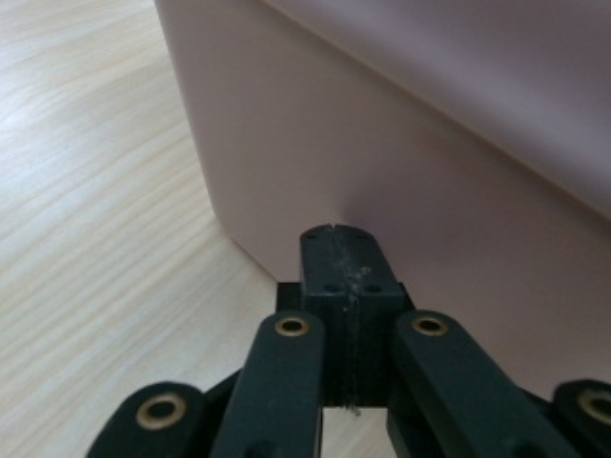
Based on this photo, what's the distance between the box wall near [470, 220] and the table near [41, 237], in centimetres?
19.2cm
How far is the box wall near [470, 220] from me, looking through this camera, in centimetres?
7.6cm
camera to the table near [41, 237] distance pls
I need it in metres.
0.191m
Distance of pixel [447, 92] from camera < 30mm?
No
